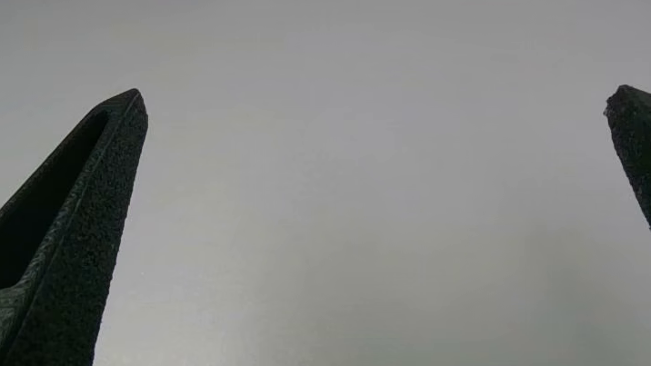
**Question:** I wonder if point [433, 196] is further away from the camera than point [154, 125]. Reply YES or NO.
**Answer:** NO.

**Question:** Camera distance of point [15, 161]? (Unit: cm) Roughly is fine.
**Answer:** 31 centimeters.

**Question:** How far back from the lens is point [473, 156]? (Unit: cm) Roughly is fine.
**Answer:** 30 centimeters.

